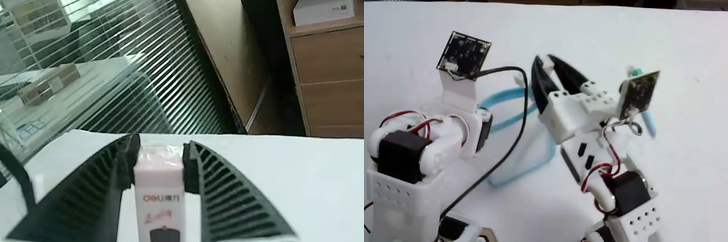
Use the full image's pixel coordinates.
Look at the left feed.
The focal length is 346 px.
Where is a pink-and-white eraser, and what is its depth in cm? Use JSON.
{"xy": [158, 219], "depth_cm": 13.0}
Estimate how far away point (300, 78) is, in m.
1.231
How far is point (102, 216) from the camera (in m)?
0.091
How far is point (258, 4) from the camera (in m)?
1.662
